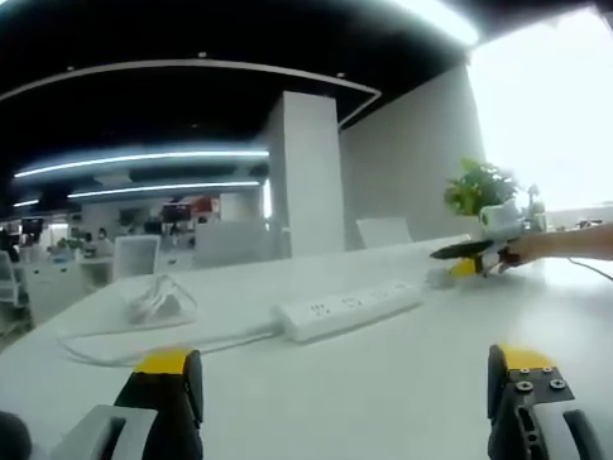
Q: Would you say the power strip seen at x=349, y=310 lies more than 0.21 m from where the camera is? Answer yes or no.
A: yes
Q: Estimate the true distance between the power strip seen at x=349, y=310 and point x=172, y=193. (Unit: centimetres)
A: 492.9 cm
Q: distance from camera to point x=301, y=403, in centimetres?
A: 16.8 cm
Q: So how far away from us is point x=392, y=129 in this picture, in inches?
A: 122.6 in
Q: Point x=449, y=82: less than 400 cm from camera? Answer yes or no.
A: yes
